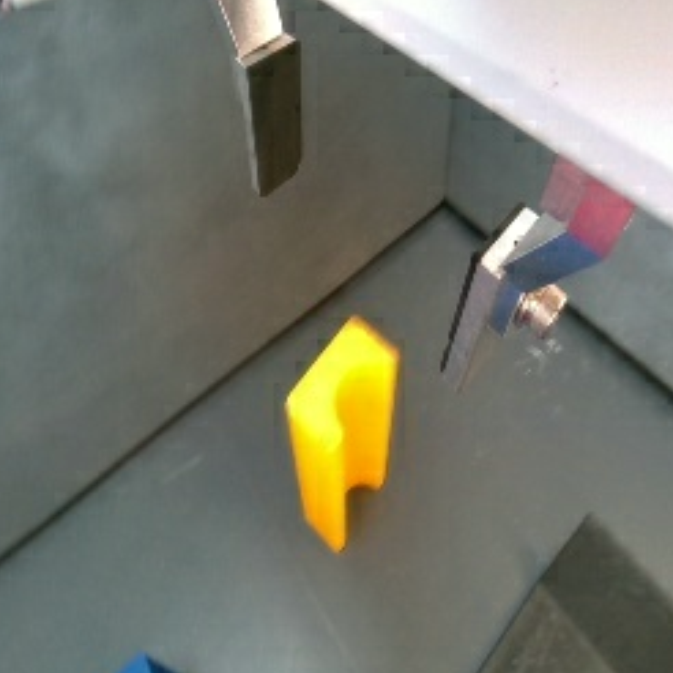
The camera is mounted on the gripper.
Comparing how far the surface at (357,187) and the surface at (102,94) are from the camera, the farther is the surface at (357,187).
In camera coordinates, the surface at (47,258) has a depth of 256 millimetres.
The surface at (50,39) is at a depth of 254 millimetres.
